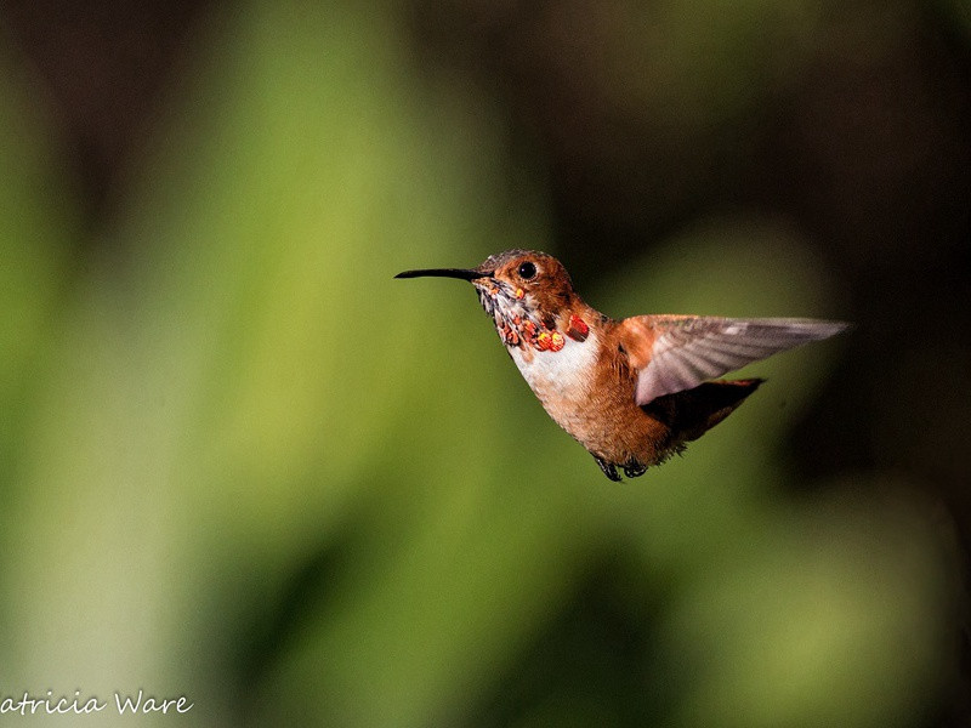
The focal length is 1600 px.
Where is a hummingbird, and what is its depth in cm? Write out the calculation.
Position in the image: (624, 358)
Edge pixels: (398, 274), (748, 394)
Apparent size = sqrt((748 - 398)^2 + (394 - 274)^2) = 370 px
True size: about 6.7 cm
Depth = focal length * true size / apparent size = 1600 * 6.7 / 370 = 29.0 cm
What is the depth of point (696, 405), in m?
0.337
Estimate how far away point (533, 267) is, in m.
0.272
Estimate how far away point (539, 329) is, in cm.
27.8
